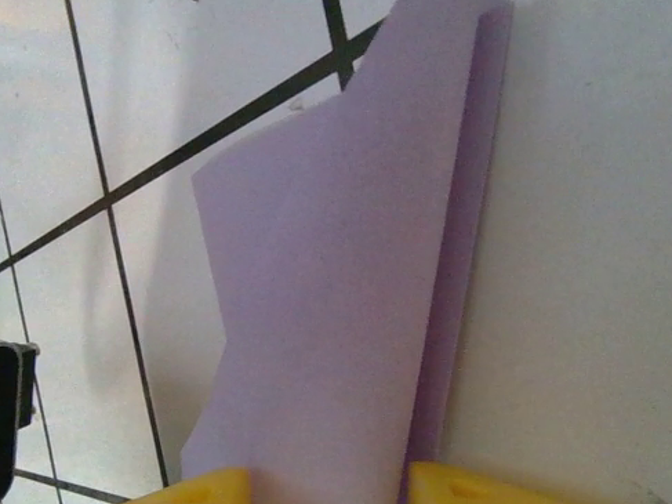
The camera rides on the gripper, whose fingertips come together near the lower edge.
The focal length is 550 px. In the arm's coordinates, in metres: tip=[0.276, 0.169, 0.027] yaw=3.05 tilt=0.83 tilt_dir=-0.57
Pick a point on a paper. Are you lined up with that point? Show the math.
Paper: pixel (342, 301)
Going straight down, the gripper lands at: (347, 483)
Error right in the image ~ -0.004 m
Error up in the image ~ 0.033 m
Image right, in the arm's axes = (cos(yaw), sin(yaw)) = (cos(3.05), sin(3.05)) = (-0.996, 0.091)
Image up, in the arm's axes = (-sin(yaw), cos(yaw)) = (-0.091, -0.996)
Move = error right * image right + error up * image up = -0.004 * (-0.996, 0.091) + 0.033 * (-0.091, -0.996) = (0.001, -0.033) m
Target = tip + move = (0.276, 0.169) + (0.001, -0.033) = (0.277, 0.136) m
Distance to move = sqrt(0.001**2 + (-0.033)**2) = 0.033 m
Lined up (within 0.02 m)? 0.033 >= 0.02, so no
